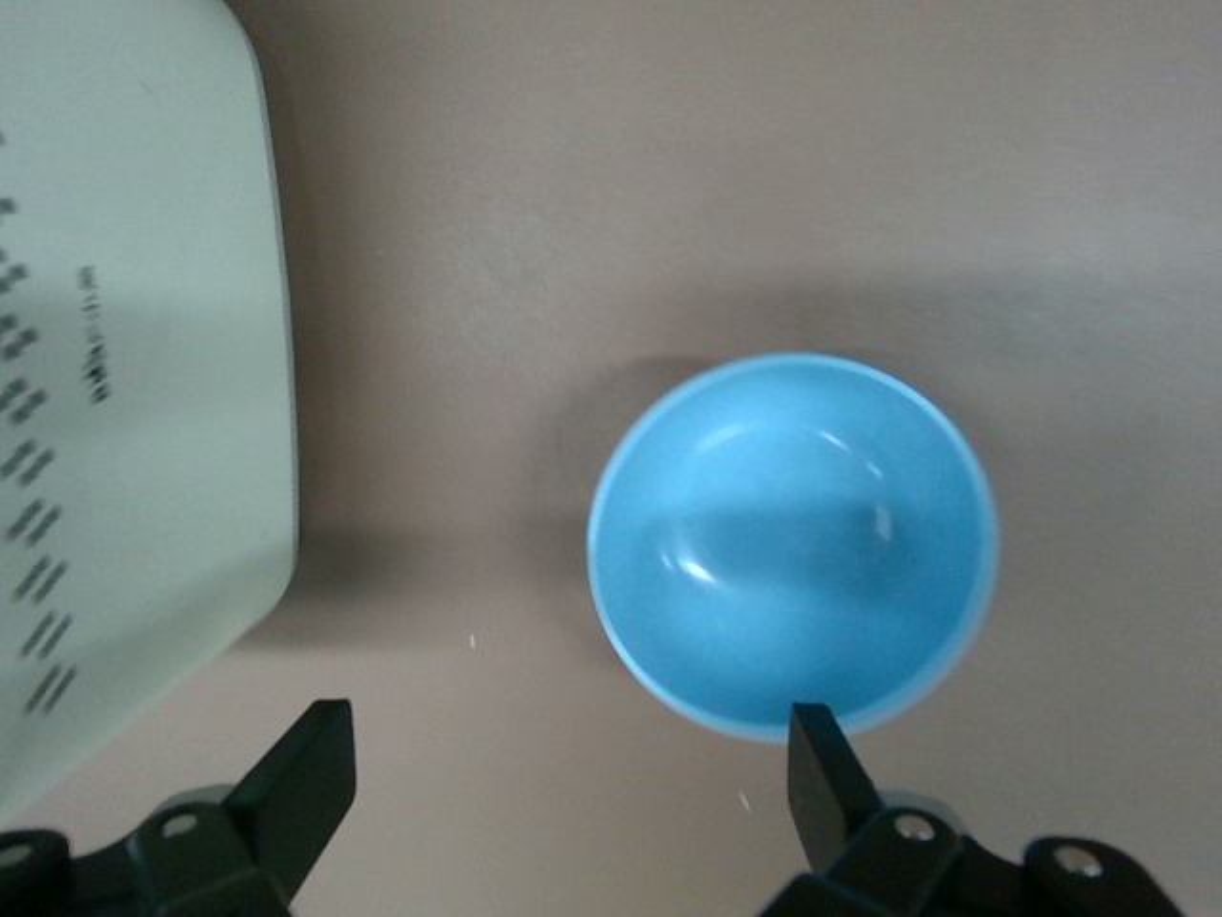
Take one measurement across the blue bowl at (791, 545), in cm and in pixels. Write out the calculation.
Physical size ≈ 13.7 cm
Opposite edges: (591, 573), (996, 518)
Apparent size = √((996 − 591)² + (573 − 518)²) = 409 px
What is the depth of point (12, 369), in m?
0.150
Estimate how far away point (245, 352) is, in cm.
23.6
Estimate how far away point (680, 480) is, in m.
0.278
